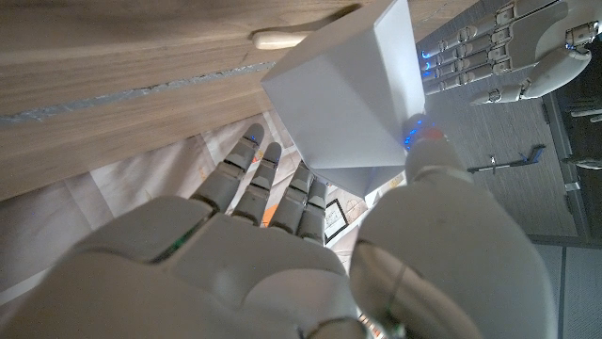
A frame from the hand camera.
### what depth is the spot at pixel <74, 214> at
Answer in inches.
approximately 15.0in

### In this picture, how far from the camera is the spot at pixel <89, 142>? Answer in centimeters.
approximately 29.1cm

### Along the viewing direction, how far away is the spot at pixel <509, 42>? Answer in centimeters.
approximately 29.8cm

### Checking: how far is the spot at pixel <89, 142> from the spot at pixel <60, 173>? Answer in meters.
approximately 0.116m

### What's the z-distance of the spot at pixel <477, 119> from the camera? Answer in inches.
approximately 64.1in

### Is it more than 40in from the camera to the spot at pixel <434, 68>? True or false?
false

